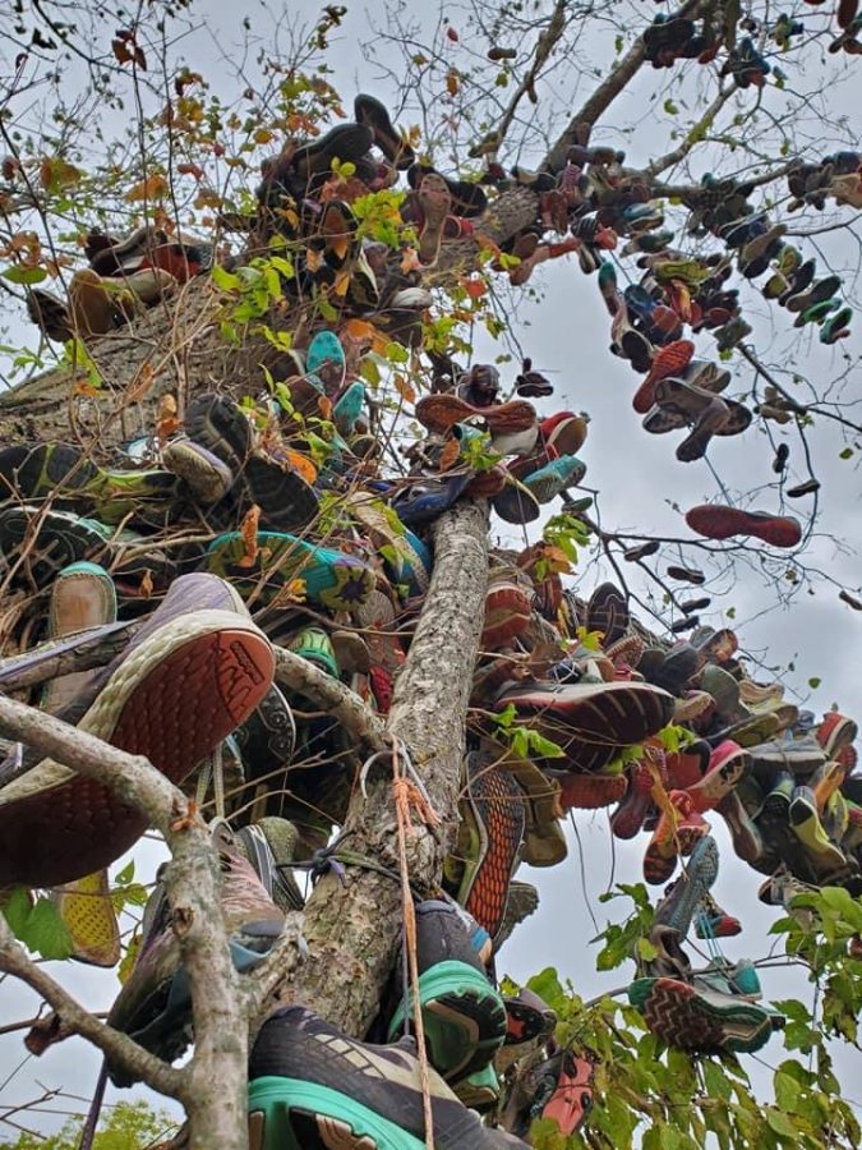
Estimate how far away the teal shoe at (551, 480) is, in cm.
316.0
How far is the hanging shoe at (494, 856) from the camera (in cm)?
208.8
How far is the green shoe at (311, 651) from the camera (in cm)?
212.3
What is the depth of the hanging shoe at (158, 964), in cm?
106.2
